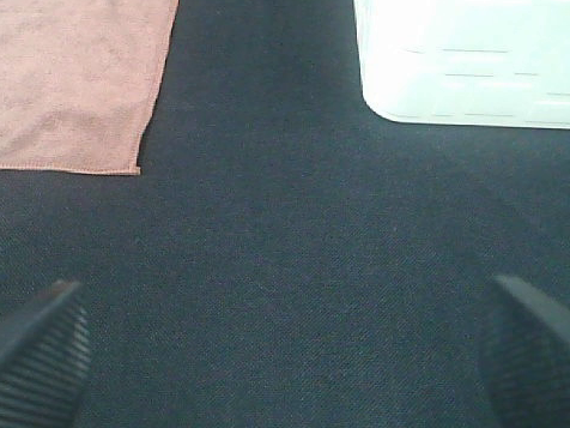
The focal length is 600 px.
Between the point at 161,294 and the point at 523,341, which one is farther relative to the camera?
the point at 161,294

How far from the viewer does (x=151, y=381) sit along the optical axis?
32.8cm

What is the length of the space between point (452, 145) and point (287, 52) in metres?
0.15

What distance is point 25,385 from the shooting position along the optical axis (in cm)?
10.1

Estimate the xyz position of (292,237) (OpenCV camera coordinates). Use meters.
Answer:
(0.005, 0.015, 0.376)

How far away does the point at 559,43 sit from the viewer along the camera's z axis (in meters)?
0.36

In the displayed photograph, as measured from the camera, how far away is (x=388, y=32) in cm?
37.2

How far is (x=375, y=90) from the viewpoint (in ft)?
1.36

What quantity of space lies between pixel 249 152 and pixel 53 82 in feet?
0.55

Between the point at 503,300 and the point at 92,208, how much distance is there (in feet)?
1.03

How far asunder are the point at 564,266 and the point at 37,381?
0.34 m

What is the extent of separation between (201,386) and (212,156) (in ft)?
0.51

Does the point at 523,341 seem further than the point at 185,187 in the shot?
No

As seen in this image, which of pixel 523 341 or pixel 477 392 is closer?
pixel 523 341

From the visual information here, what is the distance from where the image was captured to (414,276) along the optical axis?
36.3 centimetres

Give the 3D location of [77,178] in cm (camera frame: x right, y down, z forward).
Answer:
(-13.8, -2.4, 40.0)

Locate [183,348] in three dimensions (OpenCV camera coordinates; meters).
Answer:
(-0.056, 0.074, 0.338)

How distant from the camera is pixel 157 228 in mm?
379

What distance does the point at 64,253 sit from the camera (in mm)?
368

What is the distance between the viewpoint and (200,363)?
0.33 m

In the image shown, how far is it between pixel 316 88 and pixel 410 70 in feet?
0.28
